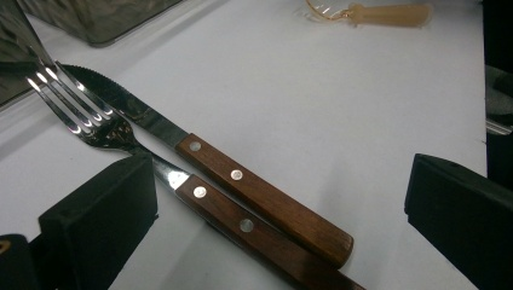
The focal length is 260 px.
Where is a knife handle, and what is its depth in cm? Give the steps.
Position in the image: (310, 230)
Edges: (180, 143), (349, 255)
Size in pixels = sqrt((349 - 180)^2 + (255 - 143)^2) = 203 px
Real size ≈ 9.7 cm
Distance from the camera = focal length * real size / size in pixels = 260 * 9.7 / 203 = 12.4 cm
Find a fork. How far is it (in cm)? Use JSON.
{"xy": [102, 128], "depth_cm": 14.5}
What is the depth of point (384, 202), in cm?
13.9
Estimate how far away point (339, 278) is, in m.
0.10
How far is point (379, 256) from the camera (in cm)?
12.1
